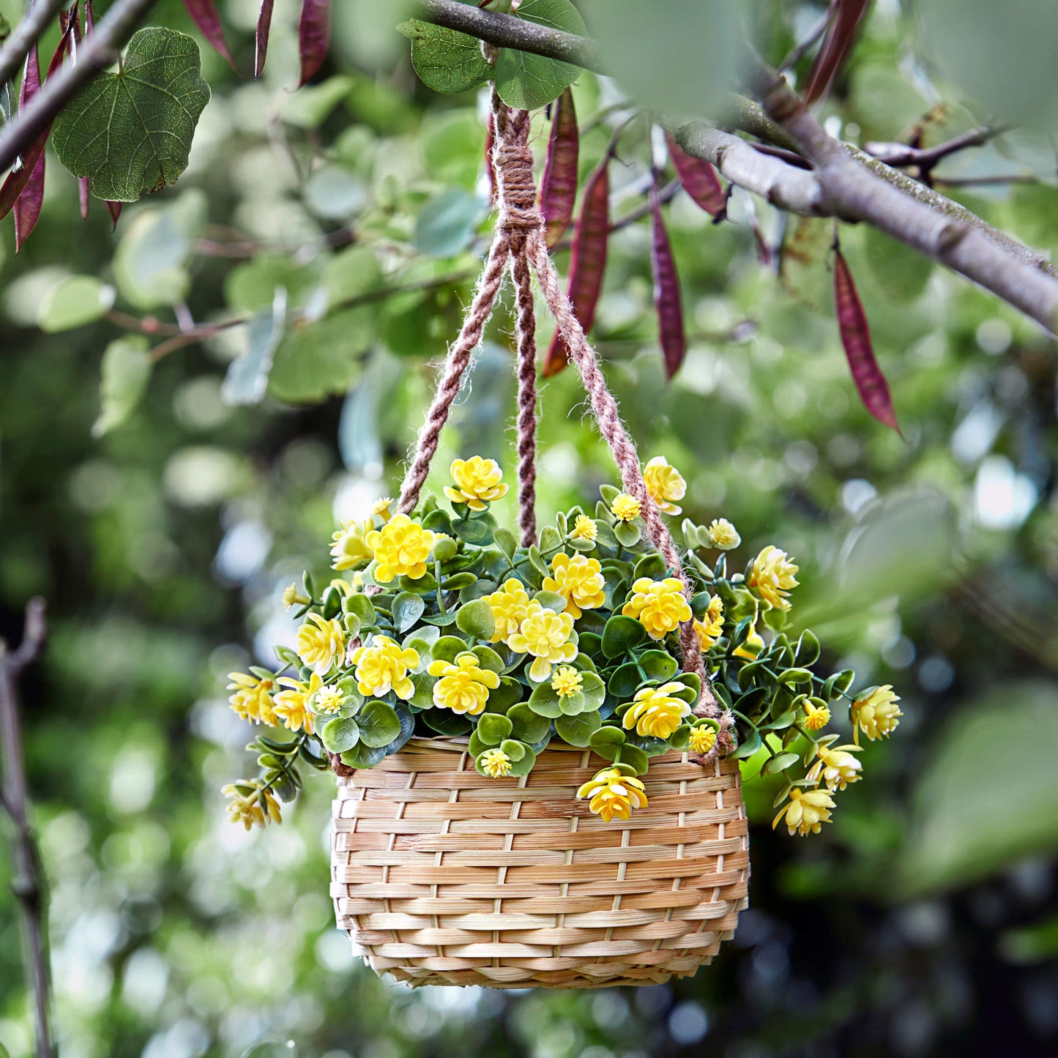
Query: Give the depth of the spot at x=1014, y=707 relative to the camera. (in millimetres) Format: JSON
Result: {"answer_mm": 356}
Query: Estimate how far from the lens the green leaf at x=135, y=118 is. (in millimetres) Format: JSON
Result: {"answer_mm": 600}
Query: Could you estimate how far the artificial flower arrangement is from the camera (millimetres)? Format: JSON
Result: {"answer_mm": 608}
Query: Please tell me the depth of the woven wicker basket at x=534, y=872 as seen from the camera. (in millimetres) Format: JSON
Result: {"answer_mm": 605}
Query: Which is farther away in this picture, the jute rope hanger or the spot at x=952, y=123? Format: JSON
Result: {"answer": "spot at x=952, y=123"}
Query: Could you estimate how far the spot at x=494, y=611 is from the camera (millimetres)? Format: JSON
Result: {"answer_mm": 619}
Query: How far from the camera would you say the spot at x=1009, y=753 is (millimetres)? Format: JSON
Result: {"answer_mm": 349}
